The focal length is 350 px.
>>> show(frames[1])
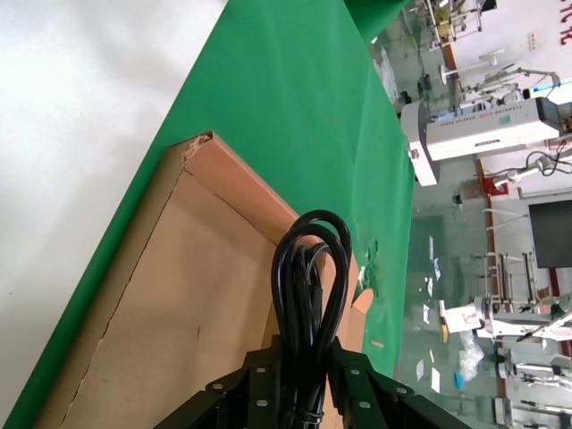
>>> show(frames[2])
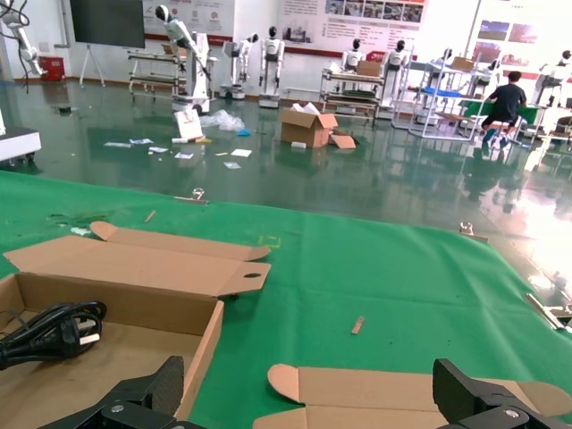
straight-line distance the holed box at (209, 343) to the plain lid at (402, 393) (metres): 0.20
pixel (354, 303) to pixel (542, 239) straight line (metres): 2.70
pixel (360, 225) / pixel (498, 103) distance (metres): 5.00
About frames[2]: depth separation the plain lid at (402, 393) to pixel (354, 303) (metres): 0.13
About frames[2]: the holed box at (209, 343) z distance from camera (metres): 0.34
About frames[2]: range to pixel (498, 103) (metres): 4.65
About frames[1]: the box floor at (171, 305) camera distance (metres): 0.26
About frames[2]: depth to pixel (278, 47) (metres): 5.57
